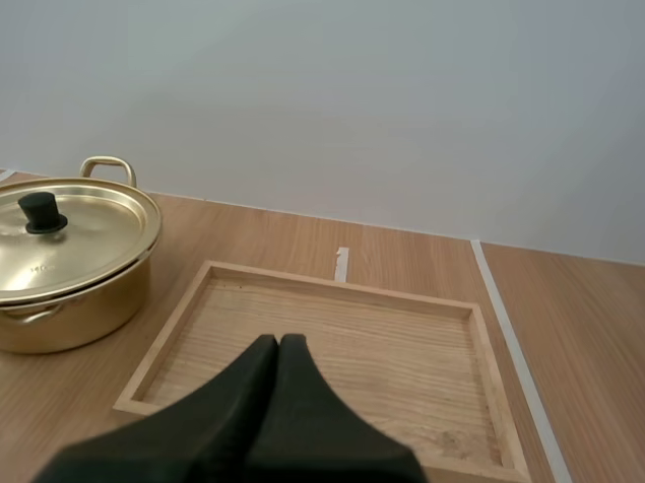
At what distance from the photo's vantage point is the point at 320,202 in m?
0.497

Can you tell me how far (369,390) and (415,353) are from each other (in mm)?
58

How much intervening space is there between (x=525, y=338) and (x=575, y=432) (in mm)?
93

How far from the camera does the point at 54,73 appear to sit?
0.445 metres

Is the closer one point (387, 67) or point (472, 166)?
point (387, 67)

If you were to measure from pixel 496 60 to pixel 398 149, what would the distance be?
0.129m

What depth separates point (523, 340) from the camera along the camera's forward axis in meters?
0.361

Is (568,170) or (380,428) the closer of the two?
(380,428)

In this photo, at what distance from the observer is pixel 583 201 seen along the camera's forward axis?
45.4cm

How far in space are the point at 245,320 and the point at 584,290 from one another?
374mm

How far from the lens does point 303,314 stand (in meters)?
0.349

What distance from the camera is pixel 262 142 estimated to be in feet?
1.515

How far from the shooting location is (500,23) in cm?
36.7

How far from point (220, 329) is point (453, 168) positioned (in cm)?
30.8

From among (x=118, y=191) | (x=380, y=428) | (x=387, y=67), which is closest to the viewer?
(x=380, y=428)

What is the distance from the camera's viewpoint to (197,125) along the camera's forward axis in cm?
46.0

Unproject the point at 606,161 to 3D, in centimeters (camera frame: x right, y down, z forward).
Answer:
(31.2, -8.8, 42.6)

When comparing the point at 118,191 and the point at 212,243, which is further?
the point at 212,243

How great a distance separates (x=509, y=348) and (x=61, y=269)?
368mm

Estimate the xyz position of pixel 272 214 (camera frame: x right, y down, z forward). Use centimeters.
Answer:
(-6.3, -3.4, 50.3)

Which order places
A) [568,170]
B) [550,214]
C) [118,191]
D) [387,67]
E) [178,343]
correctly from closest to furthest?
[178,343] < [118,191] < [387,67] < [568,170] < [550,214]

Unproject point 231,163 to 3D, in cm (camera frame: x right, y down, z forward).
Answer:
(-11.2, -9.5, 48.2)

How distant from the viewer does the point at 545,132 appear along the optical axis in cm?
41.7
